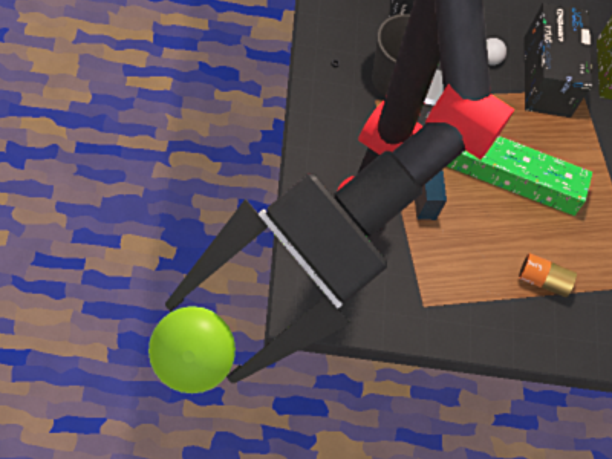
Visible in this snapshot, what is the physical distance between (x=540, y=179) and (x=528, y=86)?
156 millimetres

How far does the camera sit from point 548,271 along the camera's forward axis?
5.002 feet

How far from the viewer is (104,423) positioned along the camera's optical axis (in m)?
2.293

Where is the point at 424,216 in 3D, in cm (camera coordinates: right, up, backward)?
(14.4, 1.6, -155.8)

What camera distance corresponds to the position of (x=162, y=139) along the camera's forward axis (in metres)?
2.590

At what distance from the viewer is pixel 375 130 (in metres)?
1.381

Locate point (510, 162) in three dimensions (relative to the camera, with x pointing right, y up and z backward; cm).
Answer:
(25.1, 8.2, -158.1)

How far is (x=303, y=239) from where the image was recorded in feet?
3.514

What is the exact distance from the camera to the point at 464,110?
1066mm

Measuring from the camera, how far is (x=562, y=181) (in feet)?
5.190

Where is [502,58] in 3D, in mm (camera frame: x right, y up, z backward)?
(257, 223, -1679)

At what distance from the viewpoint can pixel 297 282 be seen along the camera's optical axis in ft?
4.910

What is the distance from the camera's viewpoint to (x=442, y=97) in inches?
42.09
